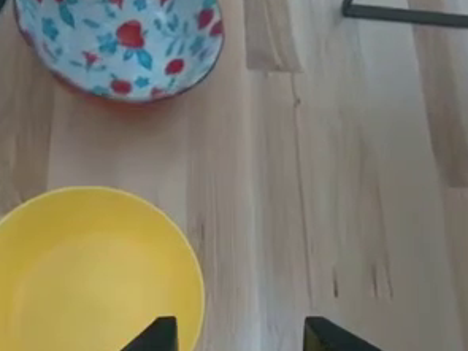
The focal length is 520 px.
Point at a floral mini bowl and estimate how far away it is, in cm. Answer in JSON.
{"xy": [124, 35], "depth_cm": 33.9}
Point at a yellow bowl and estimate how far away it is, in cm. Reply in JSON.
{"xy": [86, 269], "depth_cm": 30.3}
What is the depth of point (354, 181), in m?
0.346
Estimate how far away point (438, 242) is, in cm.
34.0
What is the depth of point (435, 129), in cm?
36.6
